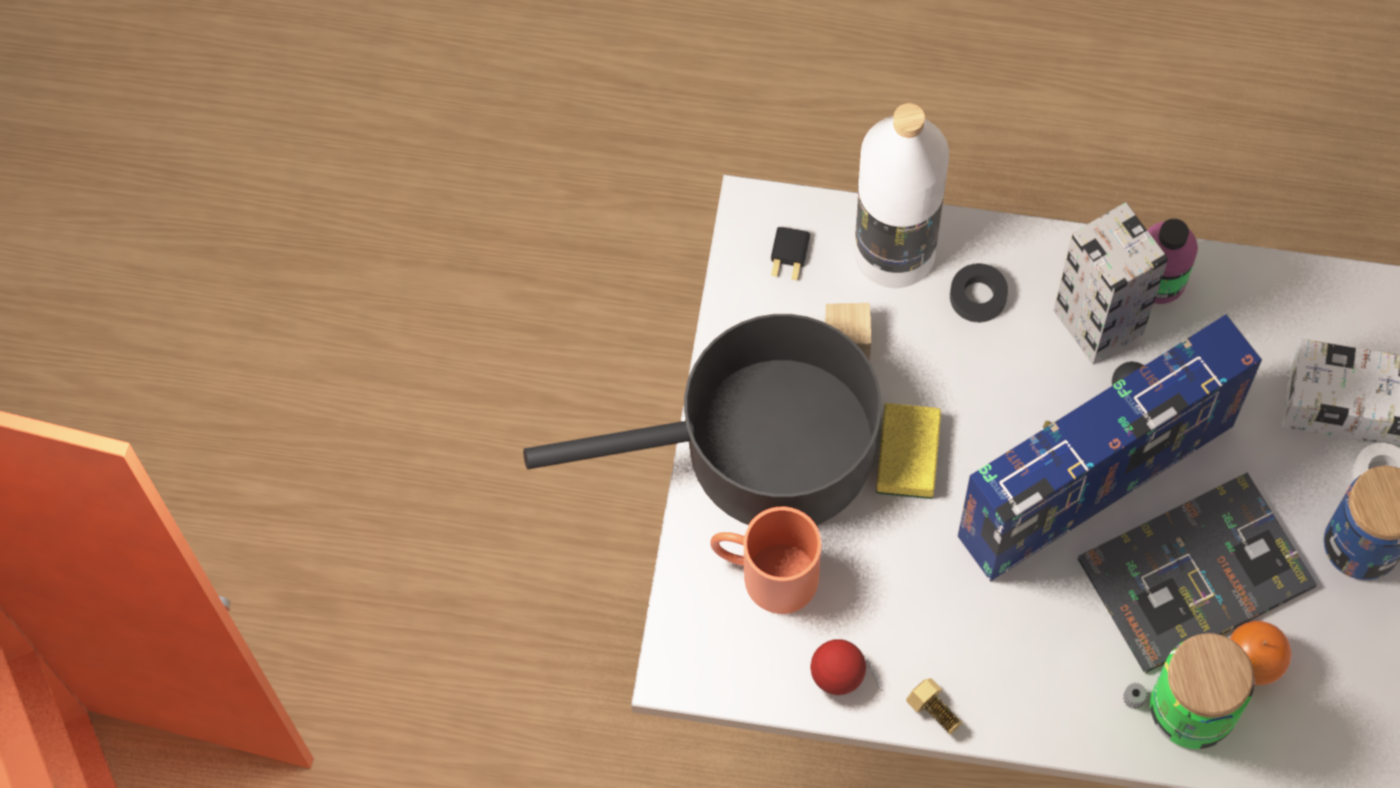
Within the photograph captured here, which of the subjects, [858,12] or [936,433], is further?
[858,12]

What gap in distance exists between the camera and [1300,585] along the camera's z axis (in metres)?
2.853

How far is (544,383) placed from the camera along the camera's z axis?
387.8 centimetres

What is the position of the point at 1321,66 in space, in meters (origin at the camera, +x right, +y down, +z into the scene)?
(0.898, -0.473, 4.039)

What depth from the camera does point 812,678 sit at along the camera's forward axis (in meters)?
2.809

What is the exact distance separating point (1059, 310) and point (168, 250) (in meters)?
1.519

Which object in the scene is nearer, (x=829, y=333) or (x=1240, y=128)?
(x=829, y=333)

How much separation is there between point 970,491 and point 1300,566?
375 mm

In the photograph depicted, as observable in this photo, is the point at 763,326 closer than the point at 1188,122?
Yes

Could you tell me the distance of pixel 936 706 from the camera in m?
2.800

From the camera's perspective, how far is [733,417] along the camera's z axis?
2.940m

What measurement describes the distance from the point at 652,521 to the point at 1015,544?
3.513 feet

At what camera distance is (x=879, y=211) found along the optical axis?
2837 millimetres

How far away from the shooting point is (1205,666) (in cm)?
270.4

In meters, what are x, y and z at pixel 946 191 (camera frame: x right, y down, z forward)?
(0.351, -0.288, 3.976)

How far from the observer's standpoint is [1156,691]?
2.768 meters

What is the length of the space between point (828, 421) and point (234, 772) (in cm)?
115.5
